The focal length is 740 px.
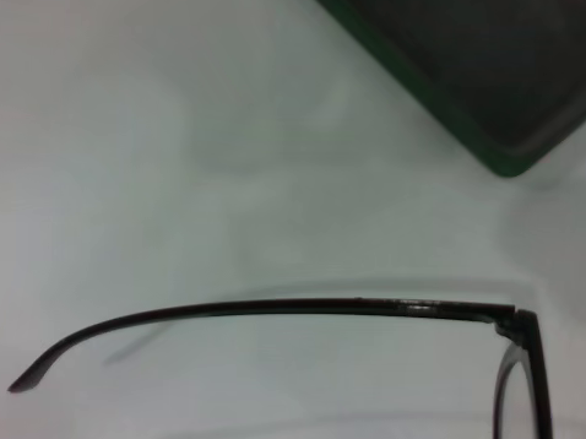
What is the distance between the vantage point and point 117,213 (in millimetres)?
281

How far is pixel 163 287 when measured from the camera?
27.2 cm

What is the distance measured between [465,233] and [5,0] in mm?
210

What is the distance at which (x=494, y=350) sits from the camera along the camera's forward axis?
258mm

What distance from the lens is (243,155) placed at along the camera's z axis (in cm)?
28.2

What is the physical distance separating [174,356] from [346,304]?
64 mm

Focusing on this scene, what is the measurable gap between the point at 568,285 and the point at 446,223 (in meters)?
0.046

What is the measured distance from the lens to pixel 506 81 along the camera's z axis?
26.5cm

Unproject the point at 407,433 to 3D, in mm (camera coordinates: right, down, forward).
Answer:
(39, 73, 252)

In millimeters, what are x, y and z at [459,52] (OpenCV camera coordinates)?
(59, -60, 269)

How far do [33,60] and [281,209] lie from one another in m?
0.120

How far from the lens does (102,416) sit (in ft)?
0.859

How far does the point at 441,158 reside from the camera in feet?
0.903

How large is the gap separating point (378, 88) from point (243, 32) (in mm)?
59

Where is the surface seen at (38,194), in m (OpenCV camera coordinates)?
(-0.098, -0.010, 0.287)

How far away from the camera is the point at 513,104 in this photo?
10.34 inches

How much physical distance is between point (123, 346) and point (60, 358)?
23mm

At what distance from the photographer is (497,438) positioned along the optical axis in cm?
25.0
